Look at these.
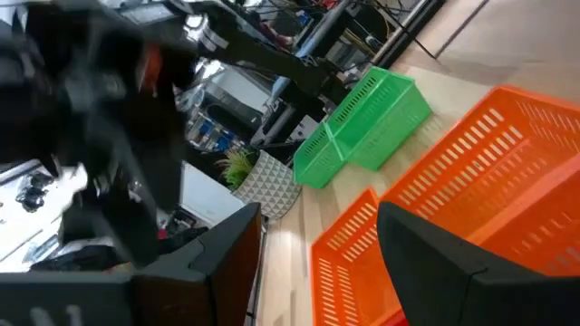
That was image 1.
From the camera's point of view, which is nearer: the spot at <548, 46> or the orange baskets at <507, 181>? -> Going with the orange baskets at <507, 181>.
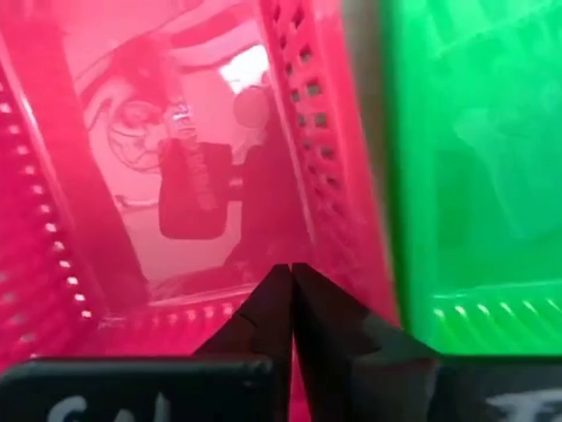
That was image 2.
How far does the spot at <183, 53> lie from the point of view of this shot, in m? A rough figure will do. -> It's roughly 0.17 m from the lens.
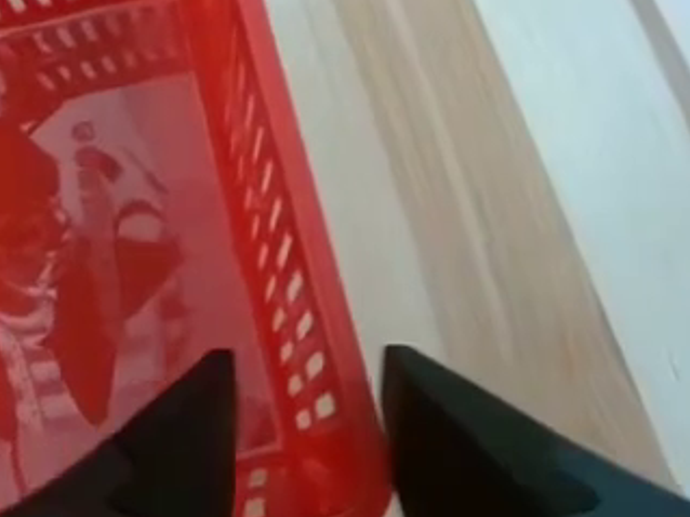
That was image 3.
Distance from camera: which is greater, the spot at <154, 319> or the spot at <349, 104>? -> My answer is the spot at <349, 104>.
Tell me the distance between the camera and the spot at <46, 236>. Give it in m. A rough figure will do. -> Looks like 0.16 m.
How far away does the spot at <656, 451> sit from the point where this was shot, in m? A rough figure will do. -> I'd say 0.16 m.
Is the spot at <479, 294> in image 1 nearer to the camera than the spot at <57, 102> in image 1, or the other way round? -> The spot at <479, 294> in image 1.
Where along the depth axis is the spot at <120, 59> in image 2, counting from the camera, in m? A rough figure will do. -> Depth: 0.17 m.
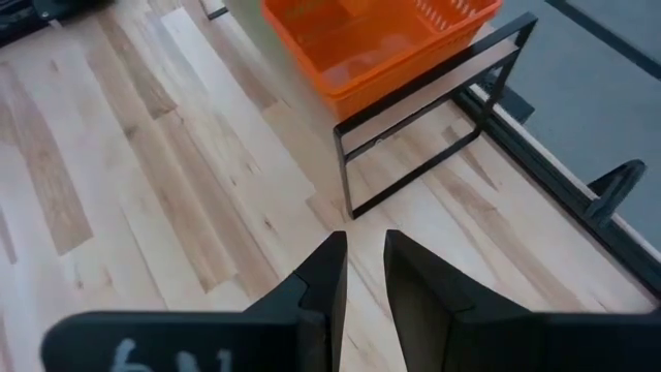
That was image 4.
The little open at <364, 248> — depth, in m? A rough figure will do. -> 0.41 m, roughly.
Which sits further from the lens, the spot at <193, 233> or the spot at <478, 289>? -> The spot at <193, 233> lies farther out.
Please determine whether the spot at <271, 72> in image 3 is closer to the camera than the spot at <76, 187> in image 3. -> Yes
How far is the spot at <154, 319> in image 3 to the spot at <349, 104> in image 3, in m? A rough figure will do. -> Around 0.07 m.
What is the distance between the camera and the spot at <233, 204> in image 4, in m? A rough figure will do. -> The depth is 0.44 m.
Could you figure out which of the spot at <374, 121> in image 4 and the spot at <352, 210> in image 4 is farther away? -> The spot at <352, 210> in image 4, by depth.
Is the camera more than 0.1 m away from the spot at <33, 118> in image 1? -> Yes
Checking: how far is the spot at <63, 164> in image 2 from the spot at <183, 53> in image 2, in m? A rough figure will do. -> Straight line: 0.08 m.
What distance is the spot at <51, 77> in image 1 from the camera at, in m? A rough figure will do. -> Around 0.18 m.
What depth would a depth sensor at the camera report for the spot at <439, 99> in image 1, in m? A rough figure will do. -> Close to 0.46 m.
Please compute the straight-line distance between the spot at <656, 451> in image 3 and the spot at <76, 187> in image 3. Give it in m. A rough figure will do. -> About 0.14 m.
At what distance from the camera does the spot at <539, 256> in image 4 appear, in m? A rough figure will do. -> It's roughly 0.40 m from the lens.
